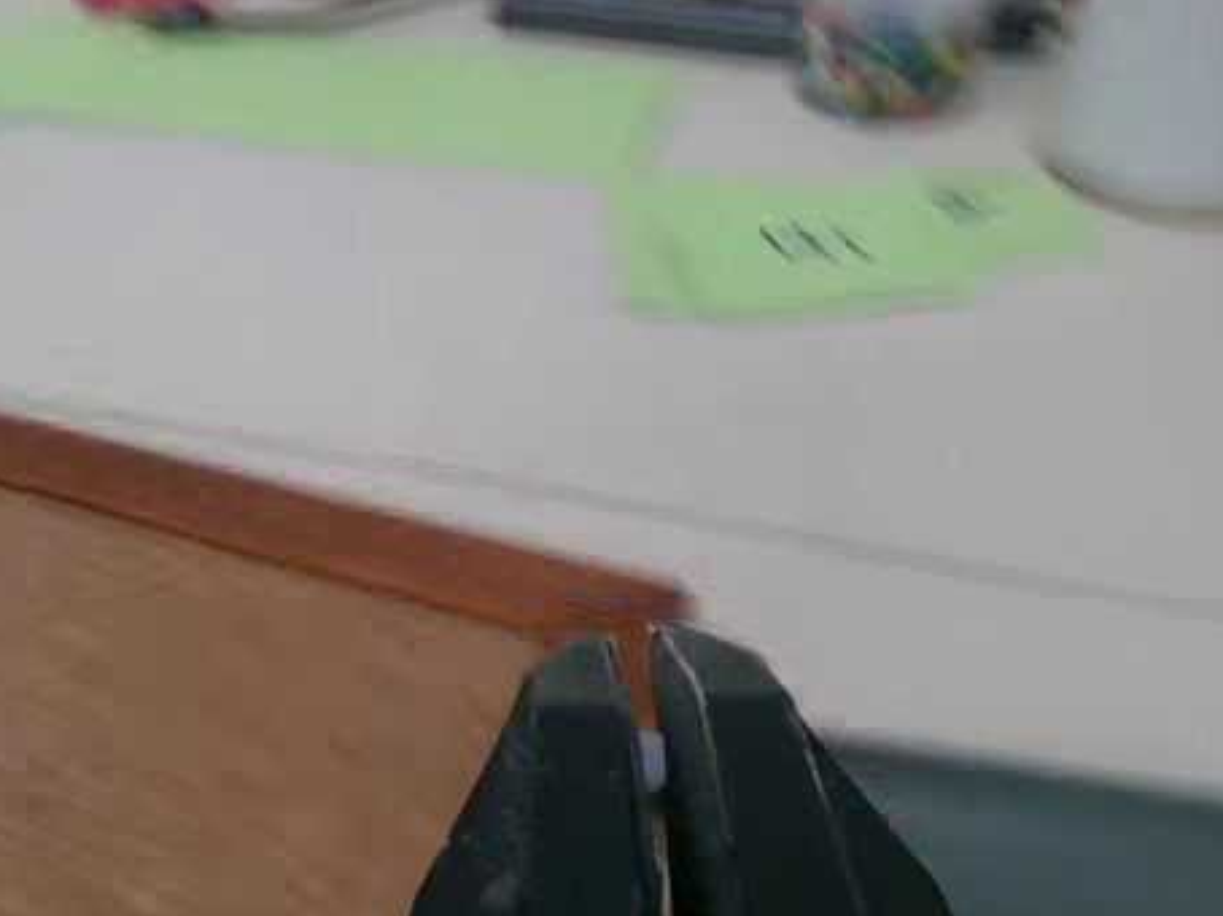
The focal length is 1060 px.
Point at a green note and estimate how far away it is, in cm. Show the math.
Pixel: (715, 246)
Edges: (623, 248), (949, 245)
Apparent span = sqrt((949 - 623)^2 + (248 - 245)^2) = 326 px
True span: about 9.2 cm
Depth = focal length * true span / apparent span = 1060 * 9.2 / 326 = 29.9 cm
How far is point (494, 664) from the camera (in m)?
0.176
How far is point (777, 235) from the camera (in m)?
0.299
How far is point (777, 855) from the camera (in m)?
0.066
